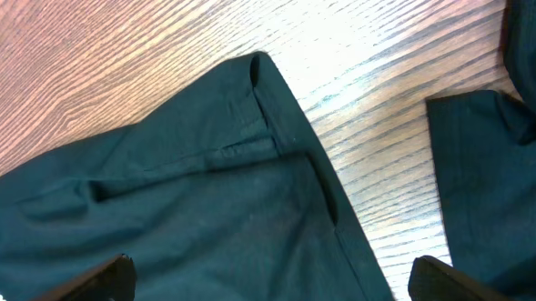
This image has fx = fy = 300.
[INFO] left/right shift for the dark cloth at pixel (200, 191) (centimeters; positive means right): -6
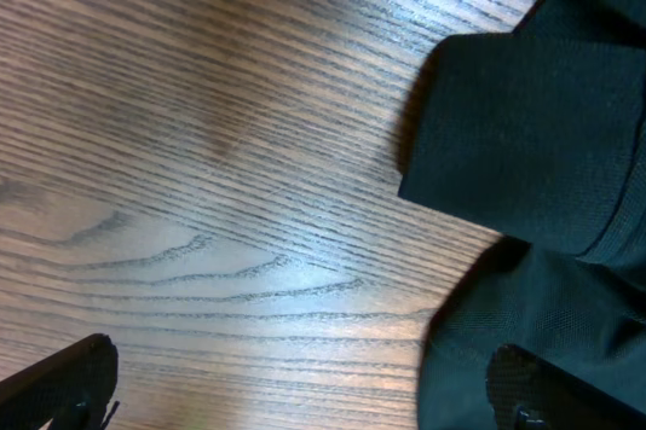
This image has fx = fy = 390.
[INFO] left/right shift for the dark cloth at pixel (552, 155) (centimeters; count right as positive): 7
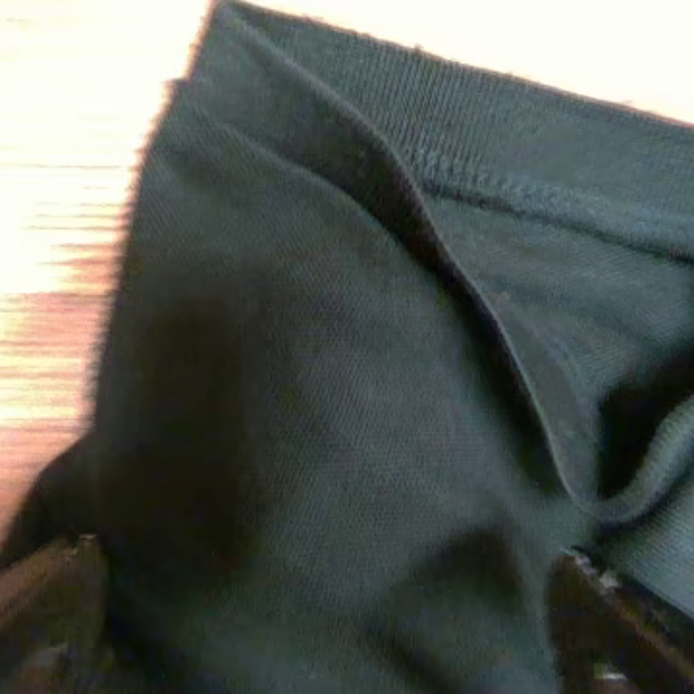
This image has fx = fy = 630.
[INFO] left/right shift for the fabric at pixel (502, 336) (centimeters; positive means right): 3
